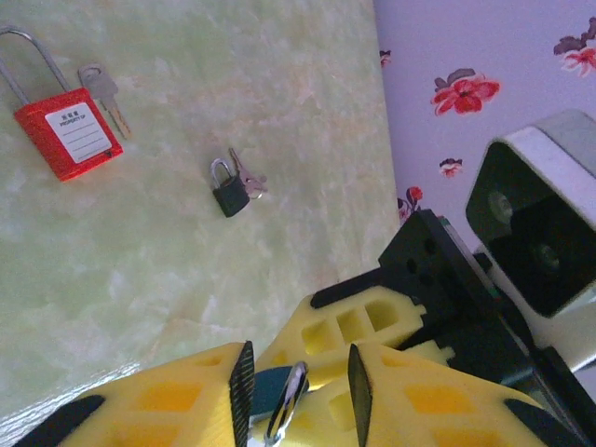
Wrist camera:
In image coordinates where x increases rightward, what sign, positive or negative, does the horizontal displacement from the shackle at <20, 33> to the lock at <230, 195> have? Positive.
If the lock at <230, 195> were pushed straight away from the shackle at <20, 33>, which way would it move from the camera's view, right or left? Right.
Scanning this photo from bottom to top, which do you reach first, the shackle at <20, 33> or the lock at <230, 195>? The lock.
